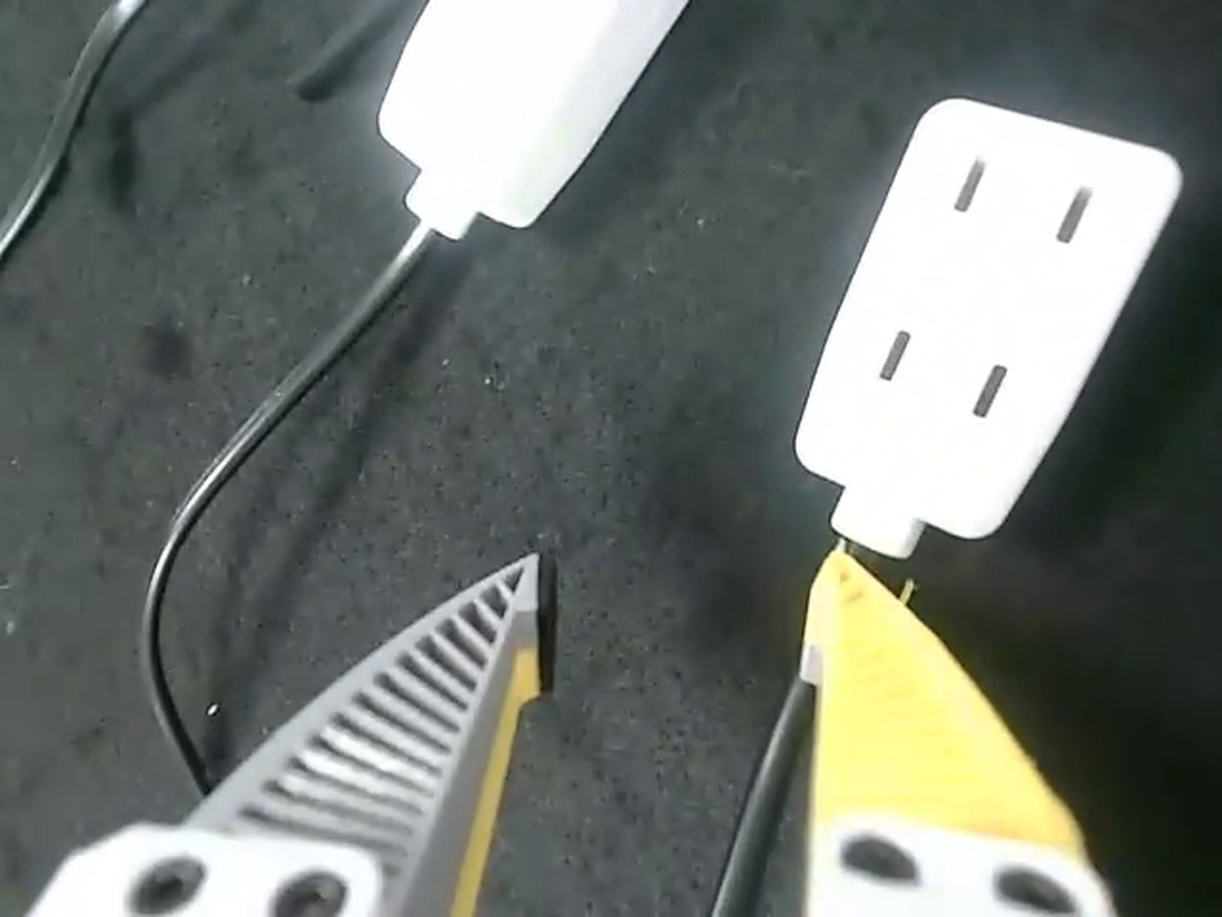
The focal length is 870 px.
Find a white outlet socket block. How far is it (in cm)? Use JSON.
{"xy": [991, 316], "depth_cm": 10.5}
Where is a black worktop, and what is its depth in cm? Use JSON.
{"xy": [631, 383], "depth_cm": 14.4}
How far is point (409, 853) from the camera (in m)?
0.08
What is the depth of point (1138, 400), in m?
0.12
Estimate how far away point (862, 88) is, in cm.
13.0
